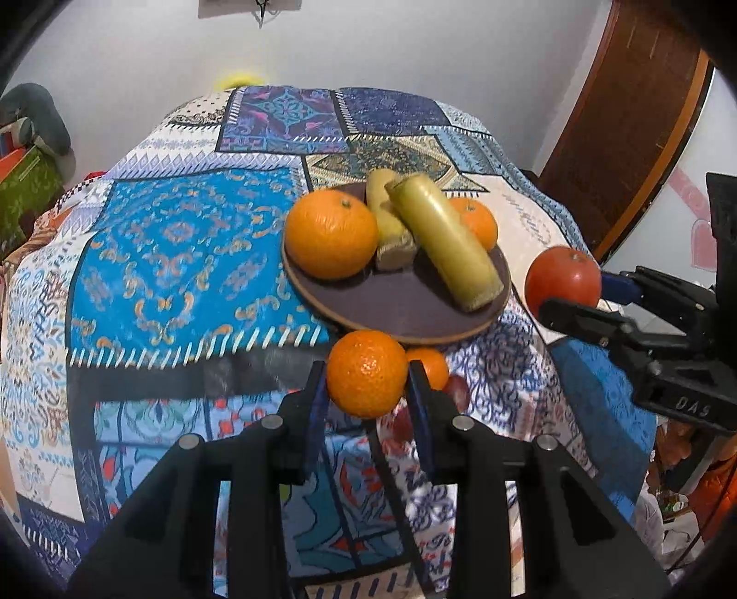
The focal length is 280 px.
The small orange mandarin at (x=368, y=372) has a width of 31 mm.
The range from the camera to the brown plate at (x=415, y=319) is 196 mm.
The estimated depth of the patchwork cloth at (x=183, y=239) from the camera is 204 mm.
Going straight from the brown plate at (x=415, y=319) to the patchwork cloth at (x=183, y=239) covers 205 mm.
